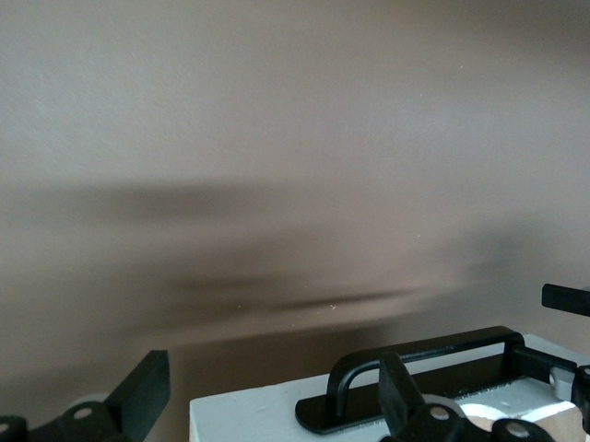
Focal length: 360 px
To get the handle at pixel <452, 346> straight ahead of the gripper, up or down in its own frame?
Down.
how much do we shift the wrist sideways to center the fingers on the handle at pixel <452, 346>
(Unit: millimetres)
Right: 115 millimetres.
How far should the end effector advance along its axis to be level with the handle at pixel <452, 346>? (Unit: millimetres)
76 millimetres.
